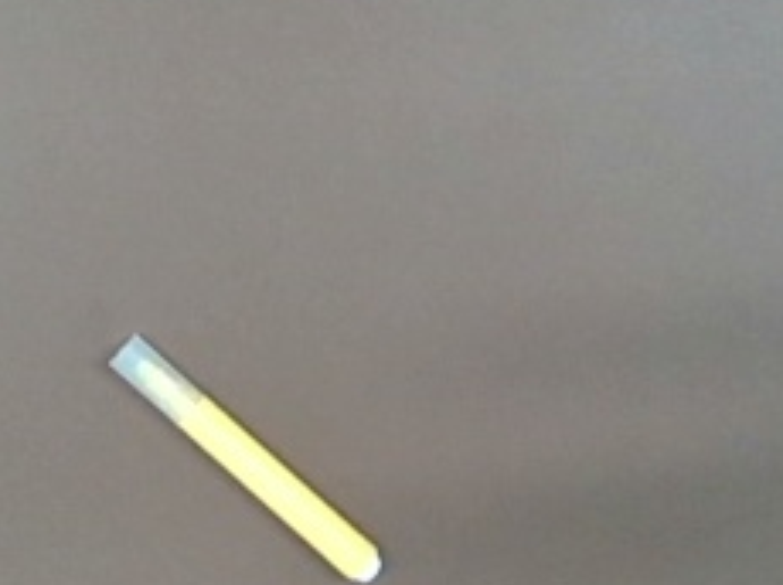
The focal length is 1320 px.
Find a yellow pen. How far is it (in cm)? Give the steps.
Position in the image: (250, 467)
Edge pixels: (122, 348), (377, 578)
Apparent size = √((377 - 122)² + (578 - 348)²) = 343 px
True size ≈ 13.5 cm
Depth = focal length · true size / apparent size = 1320 · 13.5 / 343 = 52.0 cm
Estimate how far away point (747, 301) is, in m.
0.527
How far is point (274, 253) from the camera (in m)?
0.507
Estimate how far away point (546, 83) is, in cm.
51.0
